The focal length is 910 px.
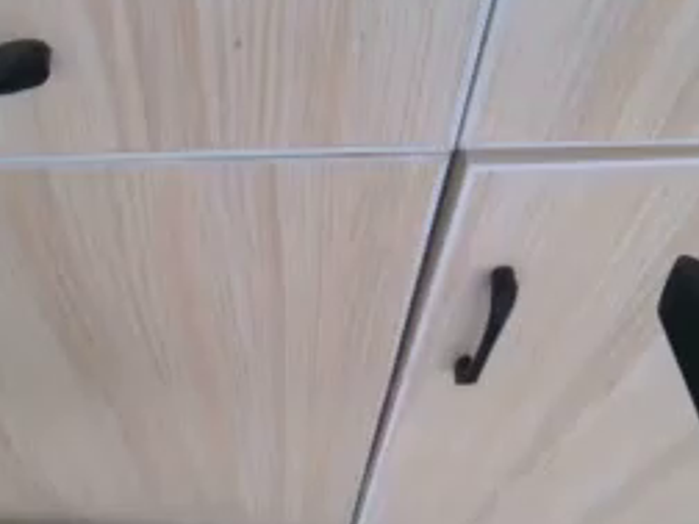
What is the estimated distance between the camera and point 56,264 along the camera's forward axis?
40.0 centimetres

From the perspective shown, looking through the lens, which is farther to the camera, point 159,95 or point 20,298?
point 20,298

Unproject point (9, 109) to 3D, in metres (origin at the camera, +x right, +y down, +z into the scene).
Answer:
(-0.118, -0.053, 0.309)

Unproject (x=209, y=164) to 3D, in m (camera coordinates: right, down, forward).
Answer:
(-0.053, -0.036, 0.342)

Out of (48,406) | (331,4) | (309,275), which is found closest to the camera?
(331,4)

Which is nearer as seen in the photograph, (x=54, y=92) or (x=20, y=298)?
(x=54, y=92)

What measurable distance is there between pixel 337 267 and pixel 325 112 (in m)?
0.103

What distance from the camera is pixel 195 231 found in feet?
1.250

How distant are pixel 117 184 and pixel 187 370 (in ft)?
0.596

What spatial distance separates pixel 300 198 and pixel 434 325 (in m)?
0.130

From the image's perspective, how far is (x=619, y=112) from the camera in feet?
1.080

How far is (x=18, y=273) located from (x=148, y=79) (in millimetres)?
151

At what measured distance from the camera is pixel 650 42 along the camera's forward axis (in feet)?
0.992

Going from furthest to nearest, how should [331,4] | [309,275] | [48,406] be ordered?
[48,406] > [309,275] > [331,4]

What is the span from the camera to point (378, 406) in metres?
0.551

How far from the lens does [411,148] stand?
1.118 ft

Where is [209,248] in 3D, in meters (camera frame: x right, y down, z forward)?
(-0.061, -0.006, 0.392)

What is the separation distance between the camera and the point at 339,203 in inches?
14.48

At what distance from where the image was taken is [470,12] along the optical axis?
28.7 centimetres

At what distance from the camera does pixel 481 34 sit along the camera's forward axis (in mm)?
295

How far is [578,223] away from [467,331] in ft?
0.332

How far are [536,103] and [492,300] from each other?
132mm

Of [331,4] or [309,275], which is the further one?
[309,275]
